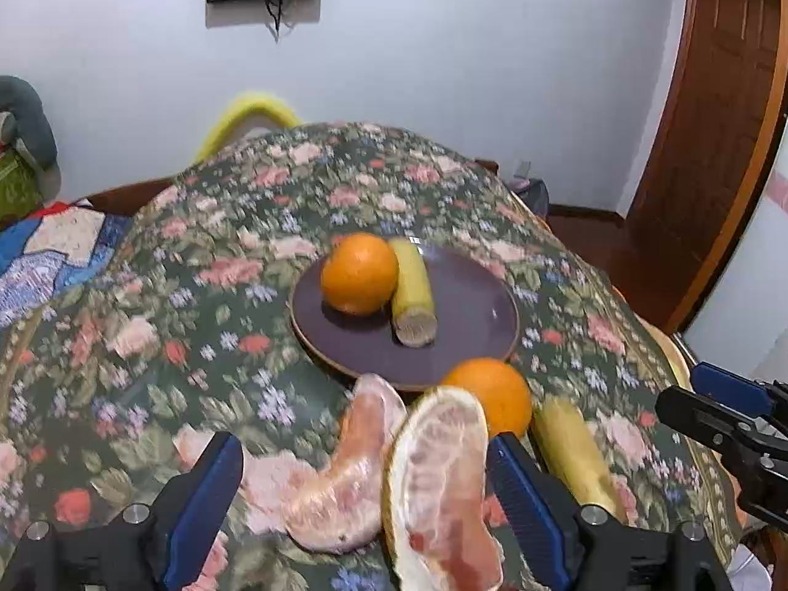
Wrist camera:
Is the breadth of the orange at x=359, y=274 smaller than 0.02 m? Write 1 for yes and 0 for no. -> 0
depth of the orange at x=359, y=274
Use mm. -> 283 mm
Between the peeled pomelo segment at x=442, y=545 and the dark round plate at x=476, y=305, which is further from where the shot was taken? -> The dark round plate
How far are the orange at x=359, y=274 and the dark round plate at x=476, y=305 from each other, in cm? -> 11.9 cm
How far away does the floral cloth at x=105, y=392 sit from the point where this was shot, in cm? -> 22.9 cm
